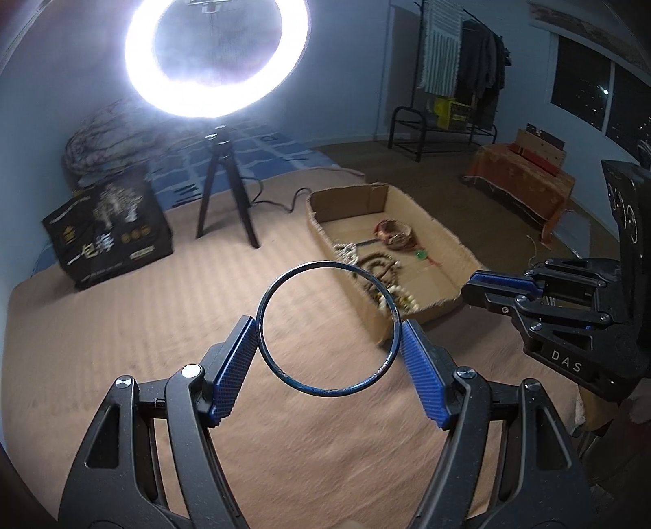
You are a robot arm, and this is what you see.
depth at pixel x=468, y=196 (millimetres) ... 1338
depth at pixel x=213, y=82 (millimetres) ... 261
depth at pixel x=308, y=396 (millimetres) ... 230
